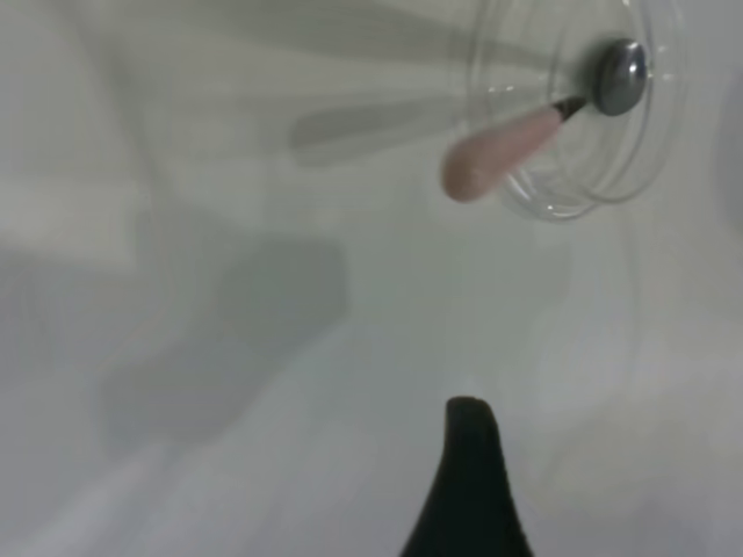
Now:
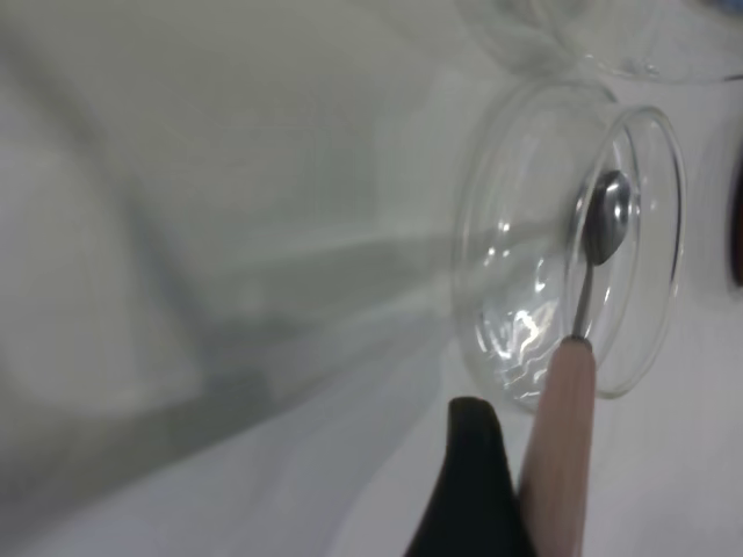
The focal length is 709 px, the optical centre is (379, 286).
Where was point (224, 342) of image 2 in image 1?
[282, 61]
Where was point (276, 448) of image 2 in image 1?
[311, 161]
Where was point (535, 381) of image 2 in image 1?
[542, 215]
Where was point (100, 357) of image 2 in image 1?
[198, 32]
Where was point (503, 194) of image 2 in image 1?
[527, 37]
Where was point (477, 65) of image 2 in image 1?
out of view
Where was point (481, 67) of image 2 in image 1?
out of view
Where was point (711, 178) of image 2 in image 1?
out of view
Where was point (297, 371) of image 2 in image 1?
[334, 109]
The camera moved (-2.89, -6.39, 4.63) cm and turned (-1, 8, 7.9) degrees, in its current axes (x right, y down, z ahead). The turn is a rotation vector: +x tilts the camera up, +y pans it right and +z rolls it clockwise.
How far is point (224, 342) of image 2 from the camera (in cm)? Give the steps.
Match in image 1: (282, 61)
Lens distortion: small
With the camera's turn undone = (282, 61) rotated by (1, -8, -7.9) degrees = (145, 63)
Disparity in y = 63 − 342 = -279 px
Pixels from centre = 63 − 286 = -223 px
Depth = (focal length × move down − pixels from centre × move ahead) ÷ disparity = (709 × (-6.39) − (-223) × 4.63) ÷ (-279) = (-4530.51 − (-1032.49)) ÷ (-279) = -3498.02 ÷ (-279) = 12.5 cm
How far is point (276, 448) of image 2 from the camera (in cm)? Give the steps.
Match in image 1: (311, 161)
Lens distortion: small
With the camera's turn undone = (311, 161) rotated by (1, -8, -7.9) degrees = (191, 163)
Disparity in y = 163 − 448 = -285 px
Pixels from centre = 163 − 286 = -123 px
Depth = (focal length × move down − pixels from centre × move ahead) ÷ disparity = (709 × (-6.39) − (-123) × 4.63) ÷ (-285) = (-4530.51 − (-569.49)) ÷ (-285) = -3961.02 ÷ (-285) = 13.9 cm
